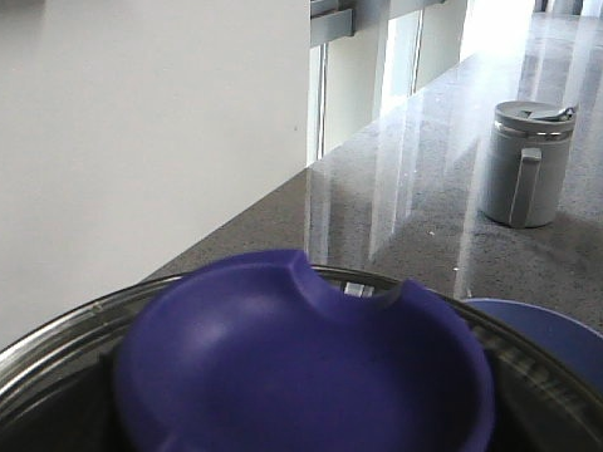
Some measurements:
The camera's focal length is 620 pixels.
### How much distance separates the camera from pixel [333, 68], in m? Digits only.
1.557

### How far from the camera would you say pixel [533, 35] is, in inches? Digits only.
65.5

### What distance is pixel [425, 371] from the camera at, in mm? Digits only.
107

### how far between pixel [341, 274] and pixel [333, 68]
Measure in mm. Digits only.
1427

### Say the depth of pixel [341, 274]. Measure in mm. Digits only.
194

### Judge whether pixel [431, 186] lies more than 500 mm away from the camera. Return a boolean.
True

